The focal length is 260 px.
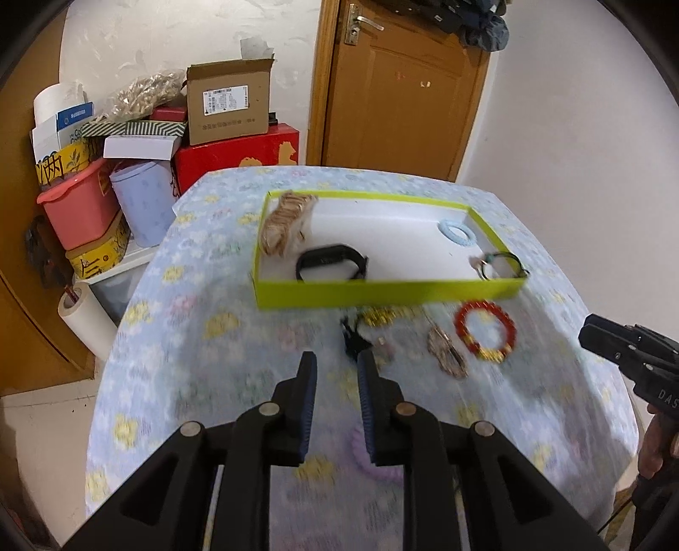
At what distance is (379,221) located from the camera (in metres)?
0.317

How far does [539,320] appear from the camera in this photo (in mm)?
233

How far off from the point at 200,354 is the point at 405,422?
15.9 cm

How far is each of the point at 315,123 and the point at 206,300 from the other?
0.895m

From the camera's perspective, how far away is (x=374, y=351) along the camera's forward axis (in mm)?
193

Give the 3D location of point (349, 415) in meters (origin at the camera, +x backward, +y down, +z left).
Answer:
(-0.157, 0.081, -0.009)

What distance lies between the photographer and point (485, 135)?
108.5 centimetres

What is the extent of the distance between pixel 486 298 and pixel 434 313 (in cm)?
7.0

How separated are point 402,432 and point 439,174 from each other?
4.824 ft

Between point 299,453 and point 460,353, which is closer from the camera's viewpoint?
point 299,453

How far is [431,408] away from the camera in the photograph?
6.41 inches

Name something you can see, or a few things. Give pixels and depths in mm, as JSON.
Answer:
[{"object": "white floor", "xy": [399, 251], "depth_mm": 279}]

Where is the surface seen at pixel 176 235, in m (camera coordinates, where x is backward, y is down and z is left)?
(-0.265, -0.067, 0.190)

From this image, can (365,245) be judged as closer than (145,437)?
No

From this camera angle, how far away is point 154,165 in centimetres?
49.6

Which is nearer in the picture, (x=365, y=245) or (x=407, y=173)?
(x=365, y=245)

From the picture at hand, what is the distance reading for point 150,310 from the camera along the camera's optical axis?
190mm

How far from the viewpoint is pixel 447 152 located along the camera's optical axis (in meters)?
1.153
